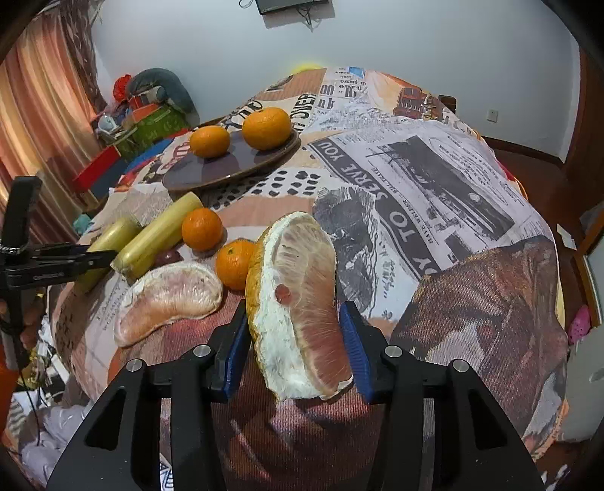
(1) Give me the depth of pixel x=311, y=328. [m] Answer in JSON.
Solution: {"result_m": 0.099}
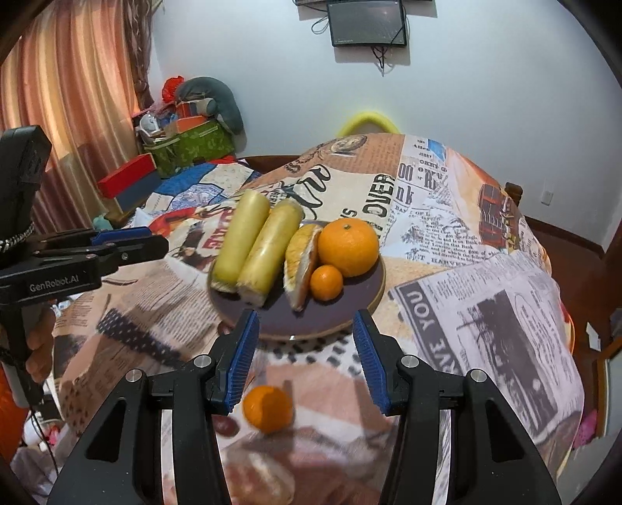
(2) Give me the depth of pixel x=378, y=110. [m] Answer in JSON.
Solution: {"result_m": 1.132}
